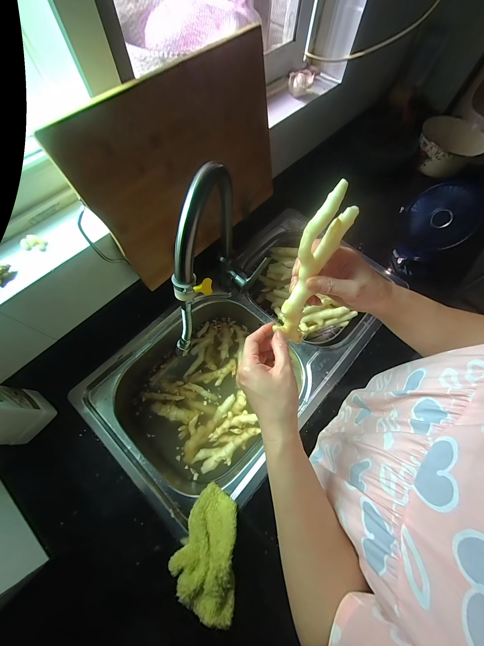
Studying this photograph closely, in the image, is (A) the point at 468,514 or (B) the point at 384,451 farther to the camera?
(B) the point at 384,451

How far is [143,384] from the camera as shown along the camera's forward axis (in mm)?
641

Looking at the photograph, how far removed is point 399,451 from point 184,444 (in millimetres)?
487

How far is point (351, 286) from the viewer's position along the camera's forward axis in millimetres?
281

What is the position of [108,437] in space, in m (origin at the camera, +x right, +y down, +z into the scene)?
(-0.266, 0.229, 0.490)

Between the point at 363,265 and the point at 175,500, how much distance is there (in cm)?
51.7

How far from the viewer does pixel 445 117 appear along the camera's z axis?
70.4cm

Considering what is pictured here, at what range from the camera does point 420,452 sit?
0.23 metres

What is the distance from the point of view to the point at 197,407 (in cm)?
63.2

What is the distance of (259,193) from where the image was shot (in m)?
0.61

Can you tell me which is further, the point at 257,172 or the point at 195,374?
the point at 195,374

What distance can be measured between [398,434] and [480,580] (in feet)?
0.44

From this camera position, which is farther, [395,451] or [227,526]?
[227,526]

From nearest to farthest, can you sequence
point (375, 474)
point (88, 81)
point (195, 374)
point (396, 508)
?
point (396, 508)
point (375, 474)
point (88, 81)
point (195, 374)

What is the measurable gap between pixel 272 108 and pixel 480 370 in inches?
27.62

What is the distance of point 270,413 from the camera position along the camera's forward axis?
26.0 centimetres

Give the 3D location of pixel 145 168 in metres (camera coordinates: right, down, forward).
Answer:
(-0.152, -0.244, 0.387)

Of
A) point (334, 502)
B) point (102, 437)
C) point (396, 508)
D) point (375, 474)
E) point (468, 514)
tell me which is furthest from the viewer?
point (102, 437)

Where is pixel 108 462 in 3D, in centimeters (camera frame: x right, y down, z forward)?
(-25.8, 26.9, 47.5)

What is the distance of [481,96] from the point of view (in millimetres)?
660

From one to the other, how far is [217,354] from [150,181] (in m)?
0.44

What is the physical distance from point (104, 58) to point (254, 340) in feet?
1.43

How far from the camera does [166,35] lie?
904 millimetres
